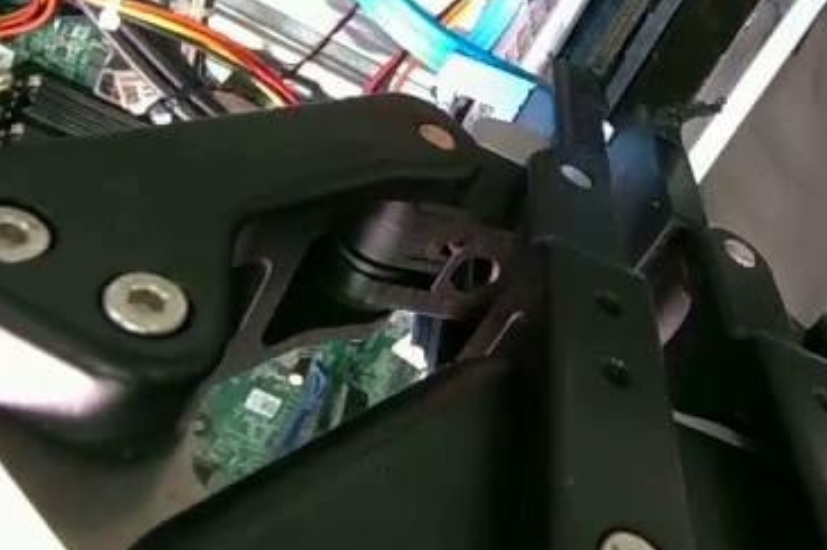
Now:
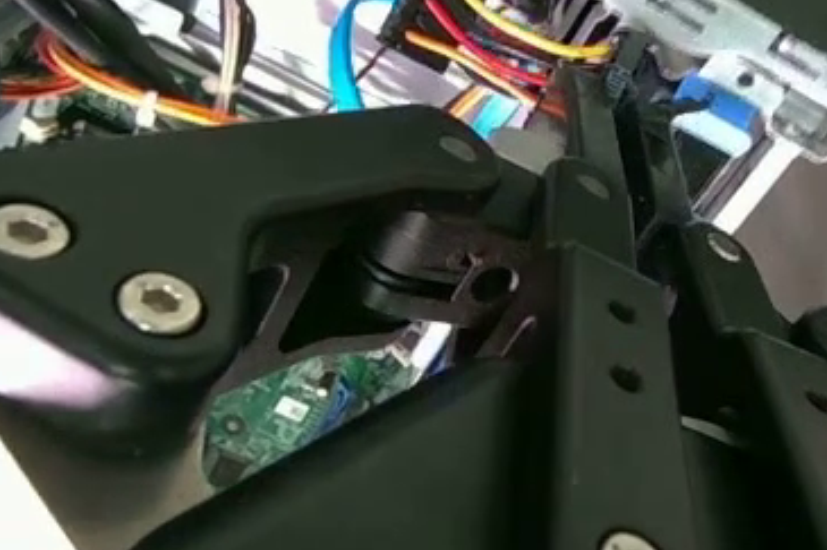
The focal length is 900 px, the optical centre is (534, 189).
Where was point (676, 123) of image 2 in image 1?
out of view
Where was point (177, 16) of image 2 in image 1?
out of view
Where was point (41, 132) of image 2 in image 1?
out of view
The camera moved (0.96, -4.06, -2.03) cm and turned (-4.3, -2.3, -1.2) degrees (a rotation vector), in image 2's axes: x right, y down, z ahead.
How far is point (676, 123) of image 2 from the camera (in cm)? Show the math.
Match in image 1: out of view, so can't triangulate
Estimated depth ≈ 17.4 cm
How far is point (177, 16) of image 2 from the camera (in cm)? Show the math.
Match in image 1: out of view, so can't triangulate
Estimated depth ≈ 32.4 cm
